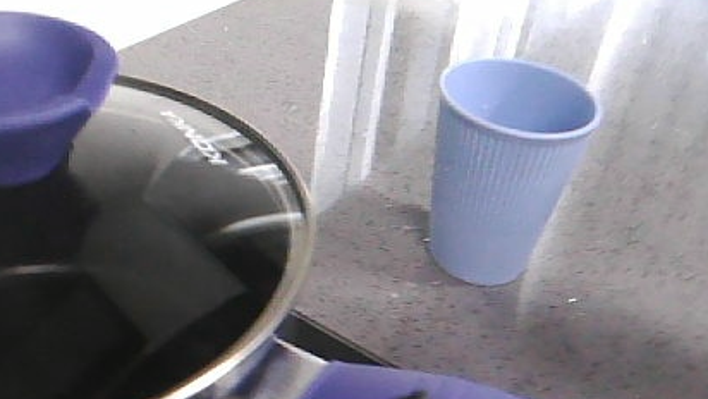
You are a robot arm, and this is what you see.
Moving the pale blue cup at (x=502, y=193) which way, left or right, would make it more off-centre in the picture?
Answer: right
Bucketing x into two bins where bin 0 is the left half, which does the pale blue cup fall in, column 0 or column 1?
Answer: column 1
